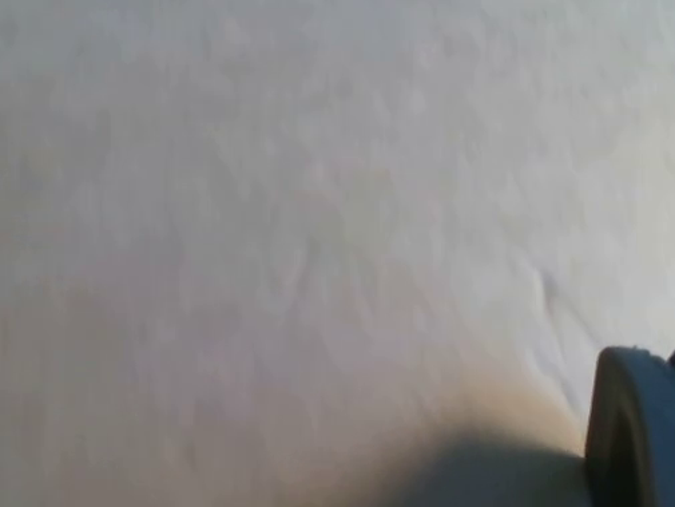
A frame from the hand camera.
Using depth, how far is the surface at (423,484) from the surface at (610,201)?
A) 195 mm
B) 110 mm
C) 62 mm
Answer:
C
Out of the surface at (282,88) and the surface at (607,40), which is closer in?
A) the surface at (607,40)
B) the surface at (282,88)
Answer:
B
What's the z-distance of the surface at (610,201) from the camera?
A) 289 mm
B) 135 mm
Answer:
B
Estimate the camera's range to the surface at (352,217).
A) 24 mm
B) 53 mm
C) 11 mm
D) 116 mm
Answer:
D
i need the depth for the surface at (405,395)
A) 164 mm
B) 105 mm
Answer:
B
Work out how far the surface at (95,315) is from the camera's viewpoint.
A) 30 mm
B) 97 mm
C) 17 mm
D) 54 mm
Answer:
B
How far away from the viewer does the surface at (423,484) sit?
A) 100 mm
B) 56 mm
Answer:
A
